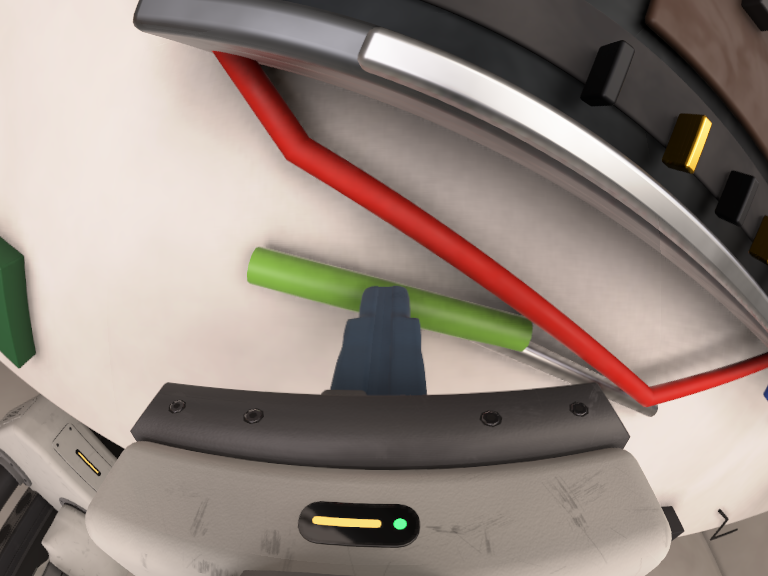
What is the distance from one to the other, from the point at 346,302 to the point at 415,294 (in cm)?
3.4

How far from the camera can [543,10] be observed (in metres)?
0.11

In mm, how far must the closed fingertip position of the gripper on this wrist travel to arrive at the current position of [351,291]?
19

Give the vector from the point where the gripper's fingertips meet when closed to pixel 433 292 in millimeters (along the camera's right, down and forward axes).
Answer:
(25, -6, 18)

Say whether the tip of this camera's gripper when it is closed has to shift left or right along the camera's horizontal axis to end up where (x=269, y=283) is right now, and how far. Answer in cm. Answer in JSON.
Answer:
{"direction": "left", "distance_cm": 5.8}

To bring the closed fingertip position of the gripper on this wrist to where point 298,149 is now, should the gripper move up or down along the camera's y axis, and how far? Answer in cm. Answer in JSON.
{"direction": "up", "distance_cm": 6.5}

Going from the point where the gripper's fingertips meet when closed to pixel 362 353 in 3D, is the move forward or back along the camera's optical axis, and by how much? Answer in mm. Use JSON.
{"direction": "back", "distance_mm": 52}

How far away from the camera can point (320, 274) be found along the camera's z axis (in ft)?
0.55

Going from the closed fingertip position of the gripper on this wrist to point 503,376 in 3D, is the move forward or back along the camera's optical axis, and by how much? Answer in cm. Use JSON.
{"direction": "forward", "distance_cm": 4.9}

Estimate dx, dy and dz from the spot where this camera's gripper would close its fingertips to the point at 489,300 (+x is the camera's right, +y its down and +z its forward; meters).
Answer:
(0.057, -0.001, 0.026)

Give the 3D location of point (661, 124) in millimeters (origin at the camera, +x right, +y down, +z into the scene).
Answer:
(136, -80, 122)

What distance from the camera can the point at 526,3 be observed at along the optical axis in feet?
0.35

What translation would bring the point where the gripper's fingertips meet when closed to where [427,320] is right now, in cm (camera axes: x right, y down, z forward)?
(2.0, 0.8, 1.0)

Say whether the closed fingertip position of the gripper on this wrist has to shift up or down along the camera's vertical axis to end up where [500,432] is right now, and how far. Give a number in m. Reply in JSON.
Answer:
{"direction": "down", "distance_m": 0.021}

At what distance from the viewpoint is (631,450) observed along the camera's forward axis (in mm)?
253

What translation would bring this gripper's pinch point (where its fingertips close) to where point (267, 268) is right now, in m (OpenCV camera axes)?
(-0.058, -0.017, 0.002)

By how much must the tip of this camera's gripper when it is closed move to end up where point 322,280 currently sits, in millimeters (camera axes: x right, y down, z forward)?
(-31, -12, 5)

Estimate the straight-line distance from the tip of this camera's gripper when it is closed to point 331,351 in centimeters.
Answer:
6.3

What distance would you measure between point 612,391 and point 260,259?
0.24 metres

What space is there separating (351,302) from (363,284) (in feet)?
0.04
